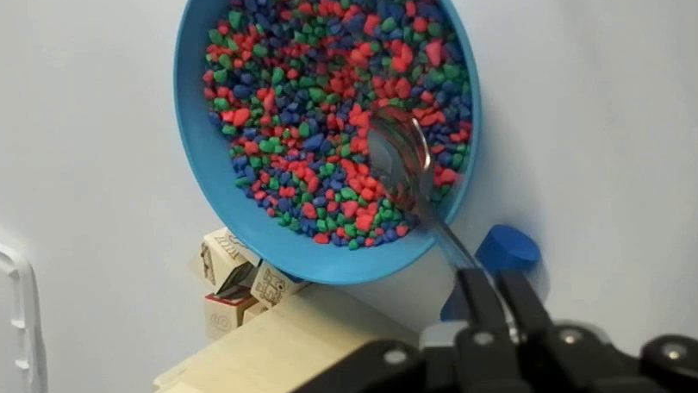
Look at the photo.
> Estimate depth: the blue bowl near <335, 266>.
34.1 centimetres
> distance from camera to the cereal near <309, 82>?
35.4 centimetres
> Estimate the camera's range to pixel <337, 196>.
35.3 centimetres
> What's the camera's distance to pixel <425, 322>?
38.7 centimetres
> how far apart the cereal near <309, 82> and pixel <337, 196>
6.4 centimetres
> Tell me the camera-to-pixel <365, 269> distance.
32.9 centimetres
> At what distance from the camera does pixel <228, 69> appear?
35.8 centimetres
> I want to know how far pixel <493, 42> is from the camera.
32.3 centimetres
